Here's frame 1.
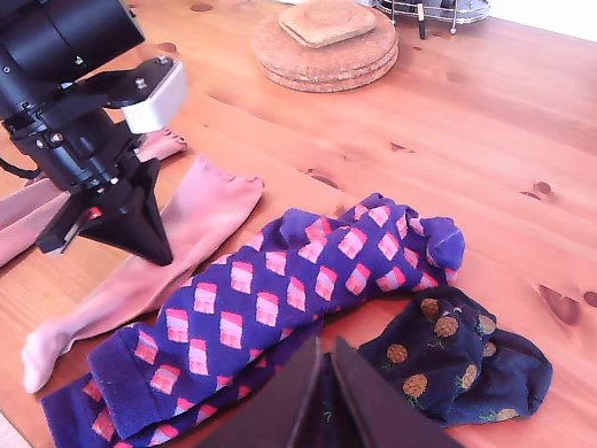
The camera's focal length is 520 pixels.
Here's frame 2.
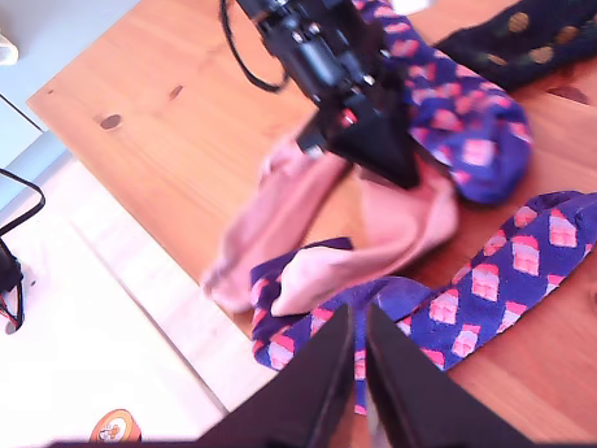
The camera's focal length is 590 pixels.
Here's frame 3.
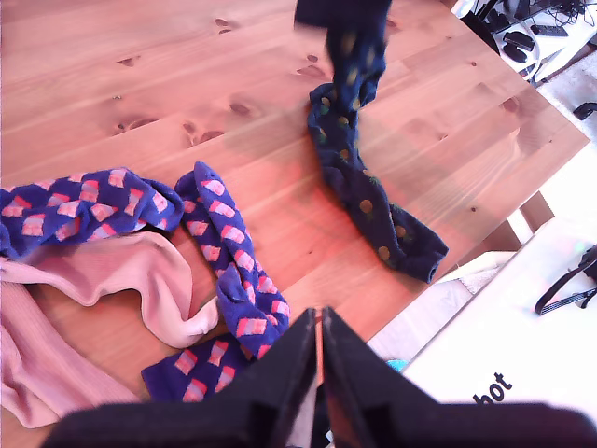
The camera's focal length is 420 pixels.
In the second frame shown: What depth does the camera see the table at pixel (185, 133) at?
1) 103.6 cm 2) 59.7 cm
2)
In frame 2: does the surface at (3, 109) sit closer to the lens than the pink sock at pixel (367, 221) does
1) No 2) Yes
1)
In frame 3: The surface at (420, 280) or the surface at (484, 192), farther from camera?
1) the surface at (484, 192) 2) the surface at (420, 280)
1)
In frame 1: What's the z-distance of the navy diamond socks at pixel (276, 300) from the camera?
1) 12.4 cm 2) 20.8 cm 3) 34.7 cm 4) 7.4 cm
3)
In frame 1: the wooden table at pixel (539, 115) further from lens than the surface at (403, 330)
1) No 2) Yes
2)
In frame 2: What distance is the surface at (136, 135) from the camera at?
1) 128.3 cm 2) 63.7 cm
2)
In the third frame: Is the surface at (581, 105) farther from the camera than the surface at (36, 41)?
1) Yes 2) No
1)
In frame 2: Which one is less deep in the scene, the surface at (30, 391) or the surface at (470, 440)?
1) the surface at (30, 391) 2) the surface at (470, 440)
2)
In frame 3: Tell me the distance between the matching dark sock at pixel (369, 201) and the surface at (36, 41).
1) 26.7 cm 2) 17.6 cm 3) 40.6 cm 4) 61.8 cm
3)
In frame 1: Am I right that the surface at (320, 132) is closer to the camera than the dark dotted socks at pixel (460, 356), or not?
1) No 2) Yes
1)
